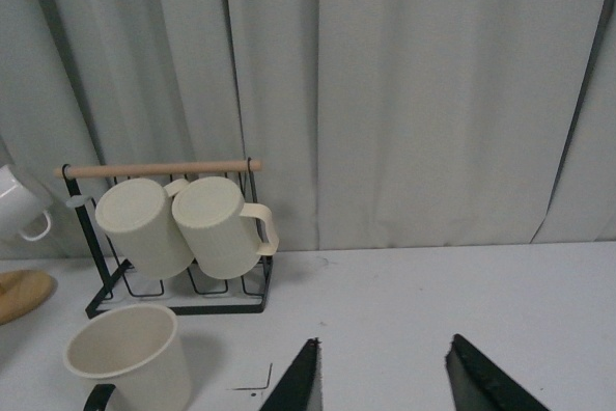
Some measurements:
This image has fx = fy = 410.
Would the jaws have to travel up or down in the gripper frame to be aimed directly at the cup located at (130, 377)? down
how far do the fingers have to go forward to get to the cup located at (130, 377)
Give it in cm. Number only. 15.8
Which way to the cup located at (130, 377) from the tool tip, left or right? left
